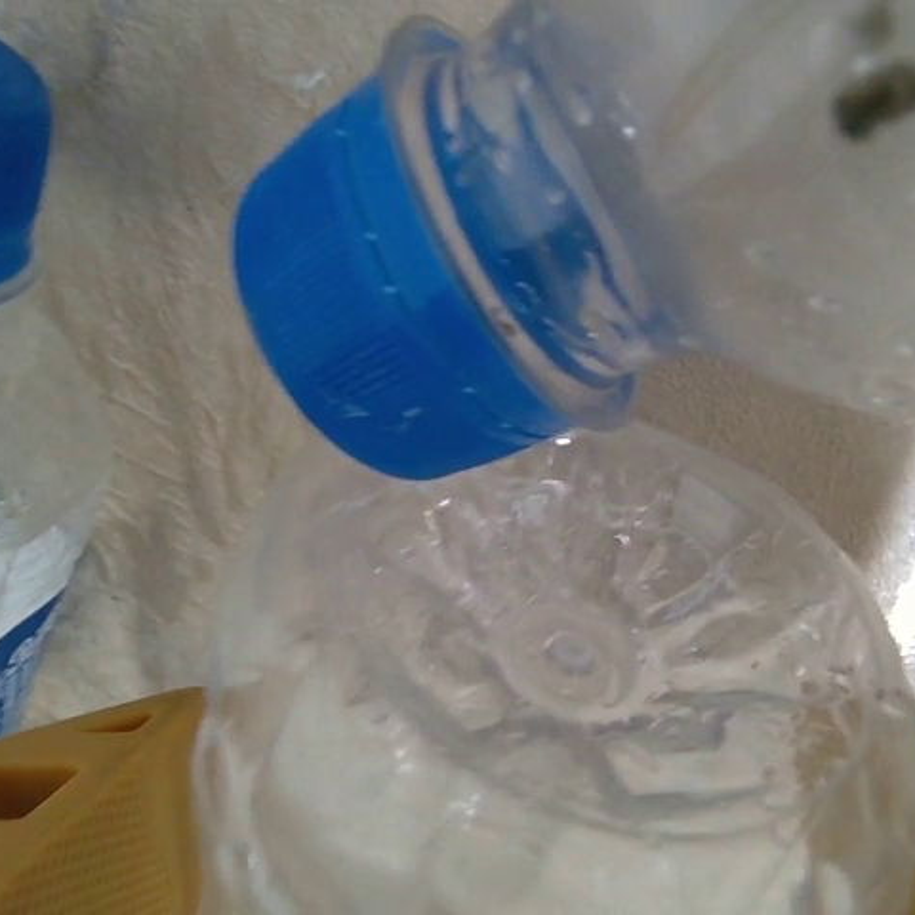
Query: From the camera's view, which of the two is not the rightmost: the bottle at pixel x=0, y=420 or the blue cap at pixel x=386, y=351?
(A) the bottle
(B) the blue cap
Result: (A) the bottle
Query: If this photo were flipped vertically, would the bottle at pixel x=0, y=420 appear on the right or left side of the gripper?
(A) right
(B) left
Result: (B) left
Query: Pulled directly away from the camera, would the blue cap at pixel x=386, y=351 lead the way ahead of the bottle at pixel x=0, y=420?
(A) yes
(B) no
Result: (B) no
